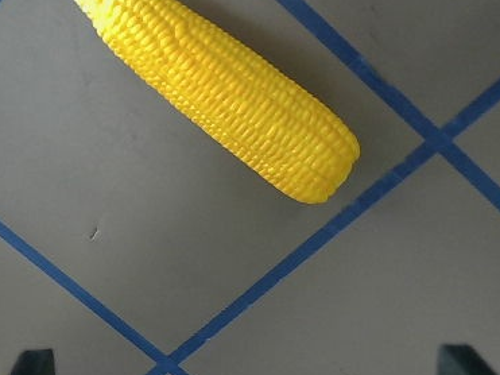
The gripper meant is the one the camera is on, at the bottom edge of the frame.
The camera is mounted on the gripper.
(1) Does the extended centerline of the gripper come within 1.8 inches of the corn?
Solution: No
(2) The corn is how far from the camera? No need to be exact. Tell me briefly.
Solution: 12 inches, roughly.
